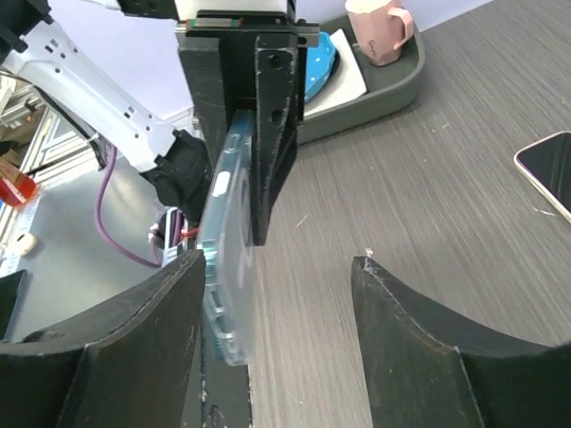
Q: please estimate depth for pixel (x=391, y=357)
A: 9.4 centimetres
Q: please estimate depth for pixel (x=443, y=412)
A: 6.5 centimetres
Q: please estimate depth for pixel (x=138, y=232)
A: 70.6 centimetres
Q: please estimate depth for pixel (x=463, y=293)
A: 43.9 centimetres
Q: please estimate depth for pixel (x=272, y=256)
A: 56.5 centimetres
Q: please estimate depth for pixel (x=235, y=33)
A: 21.6 centimetres
